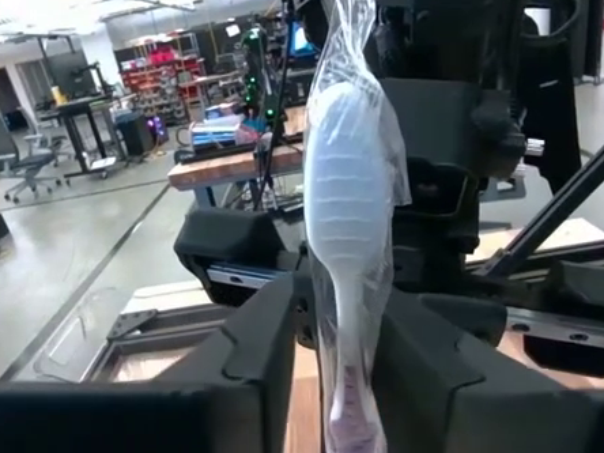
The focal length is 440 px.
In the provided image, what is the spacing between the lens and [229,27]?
552.1cm

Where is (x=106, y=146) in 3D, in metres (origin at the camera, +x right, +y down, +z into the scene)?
(-2.587, -1.063, 5.739)

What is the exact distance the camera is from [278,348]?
6.9 centimetres

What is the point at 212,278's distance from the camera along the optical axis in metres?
0.20

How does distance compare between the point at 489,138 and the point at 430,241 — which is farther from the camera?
the point at 430,241

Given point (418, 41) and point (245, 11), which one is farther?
point (245, 11)

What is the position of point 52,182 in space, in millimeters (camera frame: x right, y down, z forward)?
(-3188, -556, 5501)

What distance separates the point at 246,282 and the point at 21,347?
282.0 cm

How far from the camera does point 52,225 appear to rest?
4.32 metres

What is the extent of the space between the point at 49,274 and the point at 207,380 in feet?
12.34

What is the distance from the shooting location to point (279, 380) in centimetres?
7.1

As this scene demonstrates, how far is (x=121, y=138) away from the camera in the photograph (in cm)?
566.9

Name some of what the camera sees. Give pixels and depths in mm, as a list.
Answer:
- wrapped toothbrush (348, 181): 81 mm

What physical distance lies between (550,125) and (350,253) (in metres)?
2.23

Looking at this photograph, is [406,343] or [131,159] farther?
[131,159]

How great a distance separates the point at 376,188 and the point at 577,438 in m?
0.05

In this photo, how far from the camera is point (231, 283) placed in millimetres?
204

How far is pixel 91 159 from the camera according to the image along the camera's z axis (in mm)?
5706
